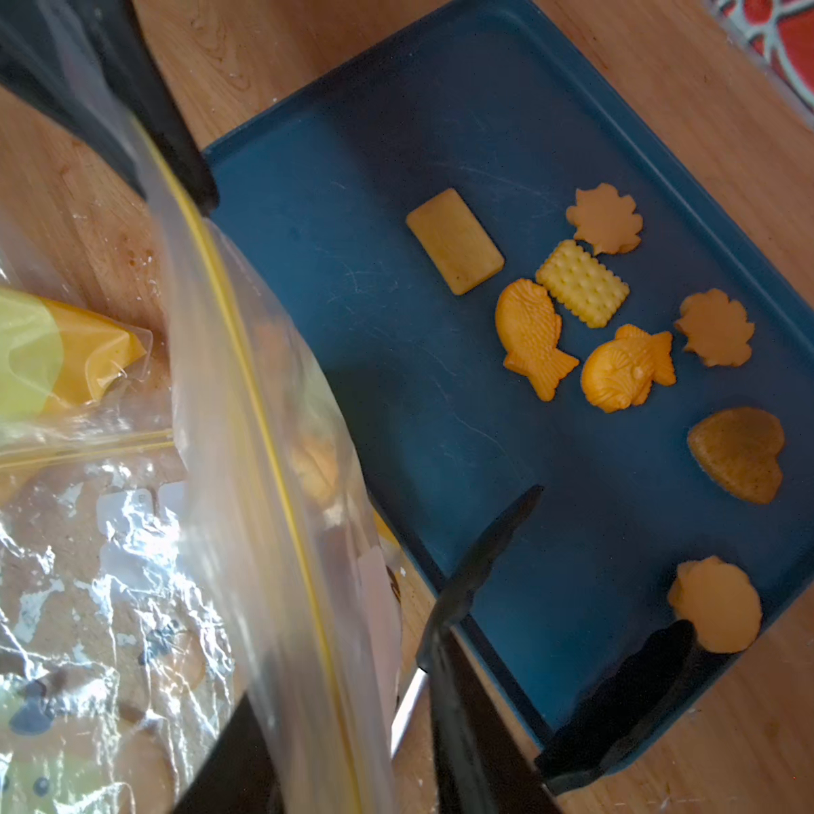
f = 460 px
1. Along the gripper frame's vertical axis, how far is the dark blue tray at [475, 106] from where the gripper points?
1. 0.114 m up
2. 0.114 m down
1
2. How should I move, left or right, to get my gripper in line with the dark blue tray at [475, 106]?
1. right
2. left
1
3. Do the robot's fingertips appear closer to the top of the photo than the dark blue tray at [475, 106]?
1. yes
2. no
2
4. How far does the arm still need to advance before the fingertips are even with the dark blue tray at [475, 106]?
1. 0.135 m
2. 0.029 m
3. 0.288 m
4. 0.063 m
3
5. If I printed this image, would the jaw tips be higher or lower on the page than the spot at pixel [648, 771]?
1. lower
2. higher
2
